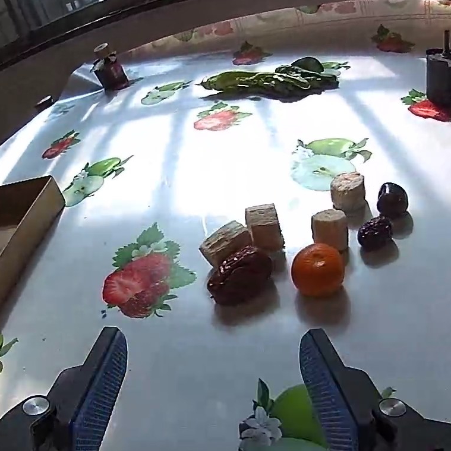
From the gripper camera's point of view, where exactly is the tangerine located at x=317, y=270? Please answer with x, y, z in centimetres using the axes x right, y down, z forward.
(6.2, 1.8, 20.6)

